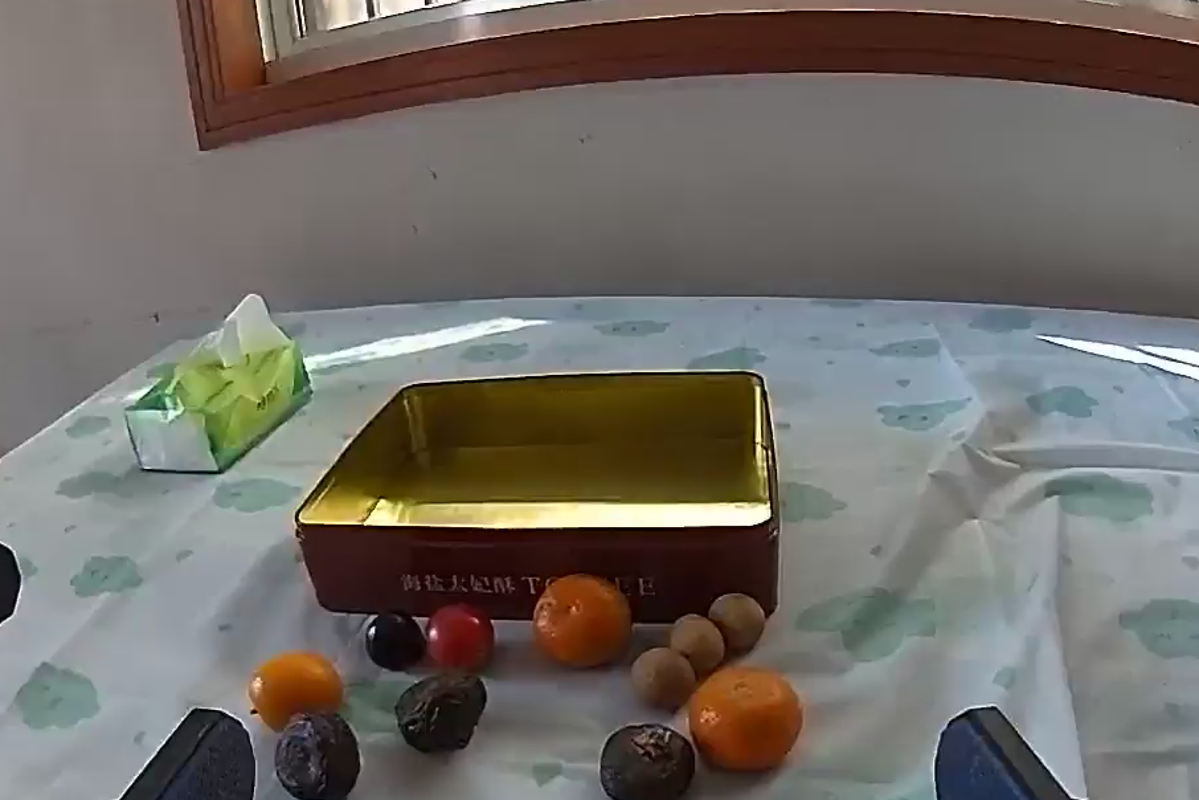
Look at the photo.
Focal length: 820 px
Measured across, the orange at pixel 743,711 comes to 4.2cm.
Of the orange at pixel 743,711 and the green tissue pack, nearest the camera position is the orange.
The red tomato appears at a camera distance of 34.3cm.
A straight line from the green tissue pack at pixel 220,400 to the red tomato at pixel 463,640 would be 33.0cm long.
